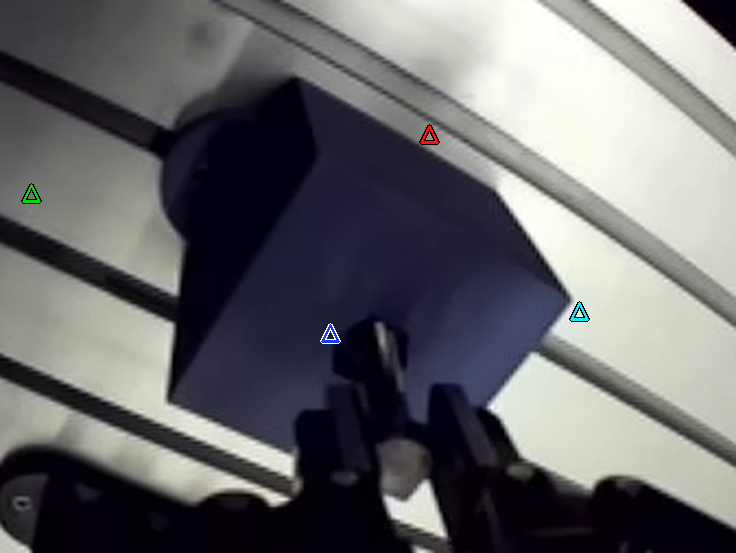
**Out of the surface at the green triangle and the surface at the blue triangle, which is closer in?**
The surface at the blue triangle

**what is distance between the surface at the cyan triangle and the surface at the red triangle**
Roughly 0.087 m

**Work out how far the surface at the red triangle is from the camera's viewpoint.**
Roughly 0.256 m

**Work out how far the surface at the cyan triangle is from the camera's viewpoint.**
Roughly 0.292 m

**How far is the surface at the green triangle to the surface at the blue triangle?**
Roughly 0.111 m

